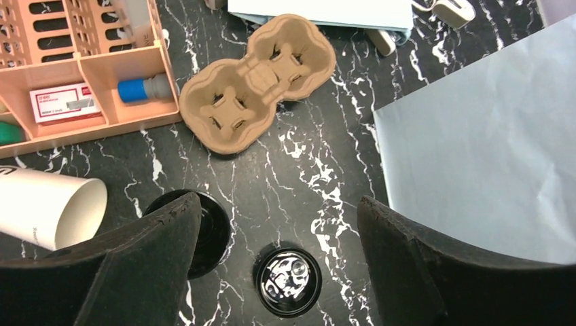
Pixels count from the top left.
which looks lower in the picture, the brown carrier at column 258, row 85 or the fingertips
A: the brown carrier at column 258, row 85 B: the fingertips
B
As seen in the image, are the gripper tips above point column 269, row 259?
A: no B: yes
B
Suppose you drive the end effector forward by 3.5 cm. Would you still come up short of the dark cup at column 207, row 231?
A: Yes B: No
A
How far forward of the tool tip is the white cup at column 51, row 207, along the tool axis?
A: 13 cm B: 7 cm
B
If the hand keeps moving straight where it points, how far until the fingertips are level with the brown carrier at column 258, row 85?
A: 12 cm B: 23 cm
B
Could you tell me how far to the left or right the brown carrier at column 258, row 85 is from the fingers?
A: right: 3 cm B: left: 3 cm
B
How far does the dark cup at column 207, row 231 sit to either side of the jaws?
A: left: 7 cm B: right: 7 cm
A
